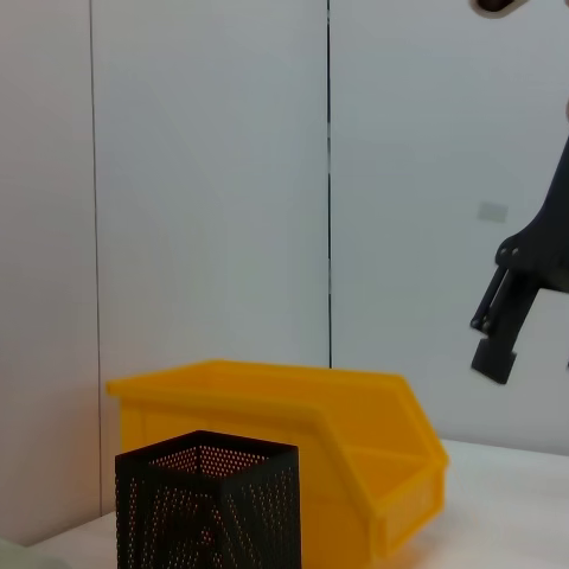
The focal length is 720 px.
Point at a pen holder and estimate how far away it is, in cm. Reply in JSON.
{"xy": [206, 504], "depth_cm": 33.9}
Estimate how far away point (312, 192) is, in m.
0.887
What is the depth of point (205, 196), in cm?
72.3
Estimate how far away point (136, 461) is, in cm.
36.7
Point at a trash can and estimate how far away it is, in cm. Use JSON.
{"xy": [319, 439], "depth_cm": 44.6}
